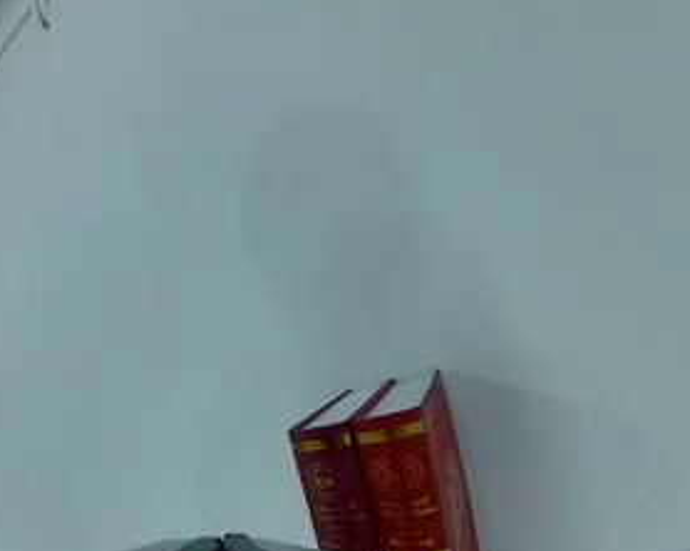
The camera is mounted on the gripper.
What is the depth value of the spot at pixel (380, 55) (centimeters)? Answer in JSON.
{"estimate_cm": 43.5}
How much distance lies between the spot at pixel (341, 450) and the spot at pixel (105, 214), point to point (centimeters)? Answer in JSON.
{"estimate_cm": 54.2}
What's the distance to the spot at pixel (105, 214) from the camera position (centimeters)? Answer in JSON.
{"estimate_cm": 54.3}
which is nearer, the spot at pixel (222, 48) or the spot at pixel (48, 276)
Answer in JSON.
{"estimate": "spot at pixel (222, 48)"}
